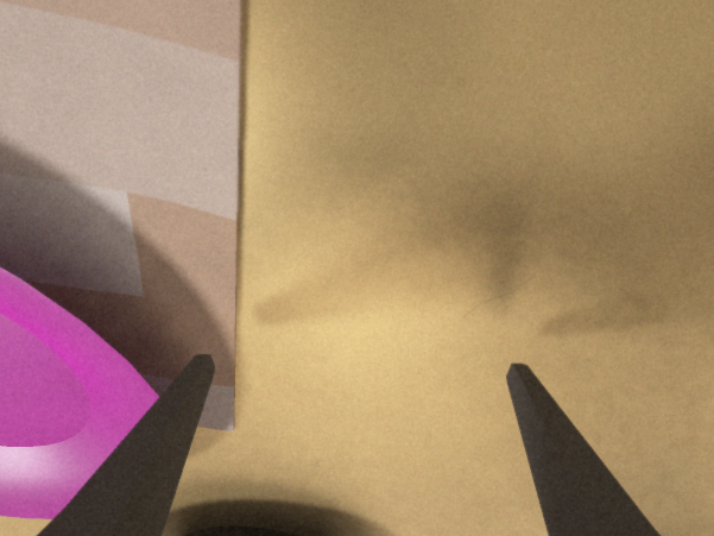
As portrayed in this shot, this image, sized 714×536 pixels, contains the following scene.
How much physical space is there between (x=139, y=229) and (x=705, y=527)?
0.298 m

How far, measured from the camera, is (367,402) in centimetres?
13.8

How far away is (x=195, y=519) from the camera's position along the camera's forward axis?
21.4 cm

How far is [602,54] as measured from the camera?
6.8cm

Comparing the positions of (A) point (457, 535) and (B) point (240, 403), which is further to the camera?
(A) point (457, 535)

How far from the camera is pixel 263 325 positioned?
4.54 inches

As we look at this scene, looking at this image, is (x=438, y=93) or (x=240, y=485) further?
(x=240, y=485)

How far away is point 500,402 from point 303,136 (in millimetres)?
115

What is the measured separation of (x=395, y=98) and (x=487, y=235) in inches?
1.62

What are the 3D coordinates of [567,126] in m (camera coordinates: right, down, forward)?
(0.044, -0.030, 0.076)

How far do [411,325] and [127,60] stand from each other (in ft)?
0.309

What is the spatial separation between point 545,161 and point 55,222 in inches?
4.72

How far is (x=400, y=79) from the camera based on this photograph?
72 mm

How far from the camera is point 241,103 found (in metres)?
0.076

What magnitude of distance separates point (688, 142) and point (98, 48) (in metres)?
0.121

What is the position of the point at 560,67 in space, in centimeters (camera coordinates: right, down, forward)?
(3.9, -3.8, 7.0)

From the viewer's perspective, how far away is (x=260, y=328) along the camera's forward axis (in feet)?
0.381

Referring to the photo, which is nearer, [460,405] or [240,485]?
[460,405]

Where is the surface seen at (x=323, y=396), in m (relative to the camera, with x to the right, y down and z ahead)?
(-0.012, 0.048, 0.137)

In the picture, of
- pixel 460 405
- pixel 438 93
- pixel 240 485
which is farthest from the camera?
pixel 240 485

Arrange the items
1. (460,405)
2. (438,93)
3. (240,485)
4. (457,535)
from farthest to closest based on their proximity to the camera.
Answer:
(457,535), (240,485), (460,405), (438,93)

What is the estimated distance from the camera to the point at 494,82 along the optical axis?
0.236ft

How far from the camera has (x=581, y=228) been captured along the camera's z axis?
9.1cm
